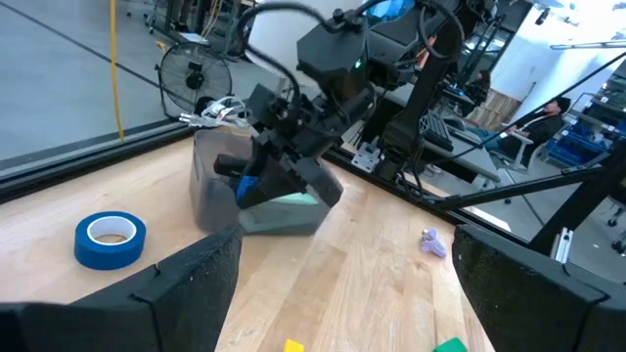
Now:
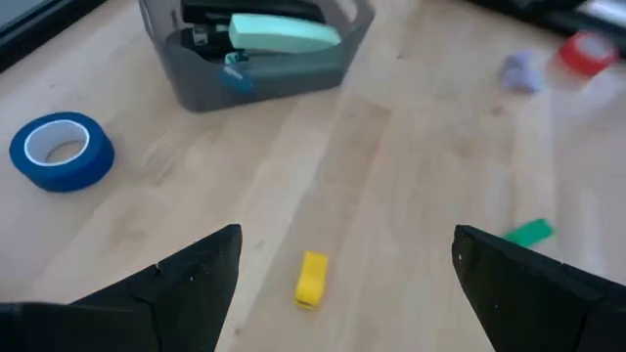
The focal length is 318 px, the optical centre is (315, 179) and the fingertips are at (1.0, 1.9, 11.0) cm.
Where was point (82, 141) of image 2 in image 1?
[128, 235]
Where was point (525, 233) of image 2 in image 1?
[446, 348]
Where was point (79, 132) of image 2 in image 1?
[129, 228]
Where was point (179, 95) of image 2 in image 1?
[198, 218]
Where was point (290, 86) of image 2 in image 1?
[280, 227]
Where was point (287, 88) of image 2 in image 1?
[277, 228]
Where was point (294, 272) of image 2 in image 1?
out of view
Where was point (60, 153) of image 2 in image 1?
[105, 240]
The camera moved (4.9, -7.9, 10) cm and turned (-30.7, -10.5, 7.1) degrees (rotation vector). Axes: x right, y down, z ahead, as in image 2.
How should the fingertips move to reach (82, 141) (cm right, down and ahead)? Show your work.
Match in image 1: (128, 235)
Lens distortion: small
With the camera's turn undone = (128, 235) rotated by (30.7, 10.5, -7.1) degrees = (193, 80)
Parallax in x = 193 - 82 = 111 px
Pixels from centre = 193 - 315 = -122 px
Depth = (focal length * move right - pixels from centre * move ahead) / parallax = (318 * 4.9 - (-122) * 10) / 111 = (1558.2 - (-1220)) / 111 = 2778.2 / 111 = 25.0 cm
Right of the camera: about -18.6 cm
Down from the camera: about -3.0 cm
Offset = (right, down, depth) - fingertips = (-18.6, -3.0, 25.0) - (1.0, 1.9, 11.0) = (-19.6, -4.9, 14.0) cm
Between the fingers? no
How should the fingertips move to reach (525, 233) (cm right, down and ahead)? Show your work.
Match in image 1: (446, 348)
Lens distortion: small
With the camera's turn undone = (446, 348) rotated by (30.7, 10.5, -7.1) degrees = (511, 150)
Parallax in y = 150 - 233 = -83 px
Pixels from centre = 150 - 179 = -29 px
Depth = (focal length * move down - pixels from centre * move ahead) / parallax = (318 * (-7.9) - (-29) * 10) / (-83) = (-2512.2 - (-290)) / (-83) = -2222.2 / (-83) = 26.8 cm
Right of the camera: about 18.0 cm
Down from the camera: about 4.6 cm
Offset = (right, down, depth) - fingertips = (18.0, 4.6, 26.8) - (1.0, 1.9, 11.0) = (17.0, 2.7, 15.8) cm
Between the fingers? no
